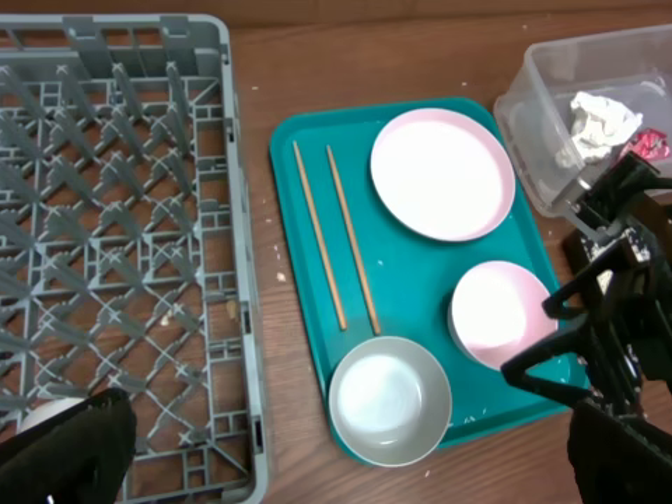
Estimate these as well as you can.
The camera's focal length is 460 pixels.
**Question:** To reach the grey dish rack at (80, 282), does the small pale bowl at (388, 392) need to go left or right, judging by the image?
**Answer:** left

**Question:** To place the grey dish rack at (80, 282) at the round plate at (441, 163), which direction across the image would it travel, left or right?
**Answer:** right

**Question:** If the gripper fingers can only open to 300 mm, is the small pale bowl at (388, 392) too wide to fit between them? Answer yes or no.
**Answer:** No.

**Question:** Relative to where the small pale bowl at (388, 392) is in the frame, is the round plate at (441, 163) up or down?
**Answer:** up

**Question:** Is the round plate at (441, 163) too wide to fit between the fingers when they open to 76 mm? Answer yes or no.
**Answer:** Yes.

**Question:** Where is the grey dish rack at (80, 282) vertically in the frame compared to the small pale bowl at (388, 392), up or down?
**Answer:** up

